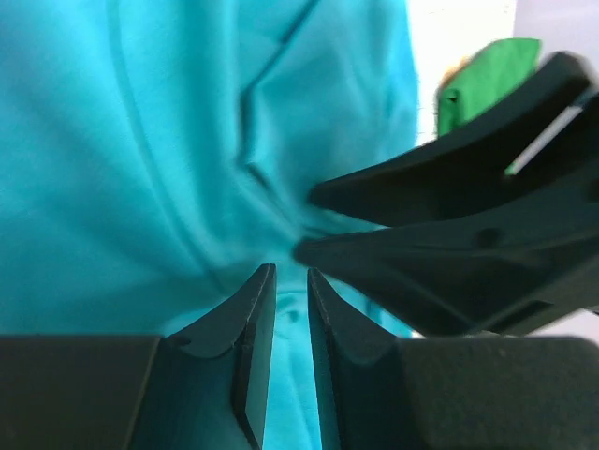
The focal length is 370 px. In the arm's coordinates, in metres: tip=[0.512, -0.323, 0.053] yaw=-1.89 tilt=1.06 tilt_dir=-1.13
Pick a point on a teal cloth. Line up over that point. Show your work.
Teal cloth: at (171, 128)
Spot straight below the gripper: (257, 264)
Error right in the image: about -0.039 m
Error up in the image: about 0.055 m
Image right, in the arm's axes = (cos(yaw), sin(yaw)) = (cos(-1.89), sin(-1.89)) = (-0.314, -0.949)
Image up, in the arm's axes = (-sin(yaw), cos(yaw)) = (0.949, -0.314)
Move = error right * image right + error up * image up = -0.039 * (-0.314, -0.949) + 0.055 * (0.949, -0.314) = (0.064, 0.020) m
Goal = tip + move = (0.512, -0.323) + (0.064, 0.020) = (0.576, -0.303) m
Length of the move = sqrt(0.064^2 + 0.020^2) = 0.067 m
Lined up before the move (within 0.02 m)? 0.067 >= 0.02, so no
